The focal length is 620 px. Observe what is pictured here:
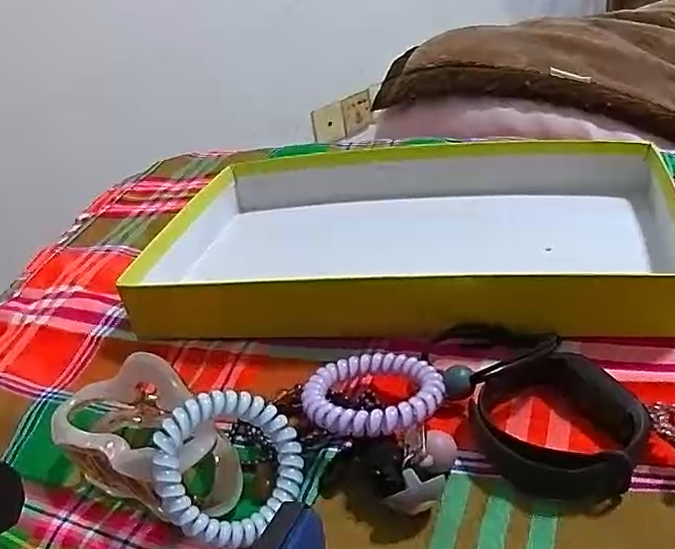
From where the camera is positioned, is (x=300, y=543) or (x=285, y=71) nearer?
(x=300, y=543)

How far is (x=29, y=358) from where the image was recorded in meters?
0.33

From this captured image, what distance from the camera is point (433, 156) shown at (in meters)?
0.38

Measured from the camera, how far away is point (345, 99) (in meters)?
1.39

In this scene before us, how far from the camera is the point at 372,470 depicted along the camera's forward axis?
0.20 meters

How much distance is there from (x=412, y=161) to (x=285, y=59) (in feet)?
3.12

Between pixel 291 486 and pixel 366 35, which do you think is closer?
pixel 291 486

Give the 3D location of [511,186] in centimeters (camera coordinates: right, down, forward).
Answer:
(10.5, -5.5, 37.1)

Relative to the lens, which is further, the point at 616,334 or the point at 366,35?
the point at 366,35

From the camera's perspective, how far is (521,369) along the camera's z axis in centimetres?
22.5

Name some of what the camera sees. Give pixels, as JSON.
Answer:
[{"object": "purple coil tie", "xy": [373, 390]}, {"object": "black band", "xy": [559, 434]}, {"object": "light-blue coil tie", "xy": [225, 469]}]

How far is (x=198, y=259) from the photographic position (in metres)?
0.39

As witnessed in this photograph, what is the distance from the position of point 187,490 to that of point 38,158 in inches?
35.57

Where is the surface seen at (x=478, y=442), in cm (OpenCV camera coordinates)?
(4.8, 5.9, 20.8)

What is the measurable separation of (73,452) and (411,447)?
0.14 meters

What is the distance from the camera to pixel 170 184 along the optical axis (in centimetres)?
51.6

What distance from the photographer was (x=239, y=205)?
434mm

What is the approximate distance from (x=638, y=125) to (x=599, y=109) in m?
0.04
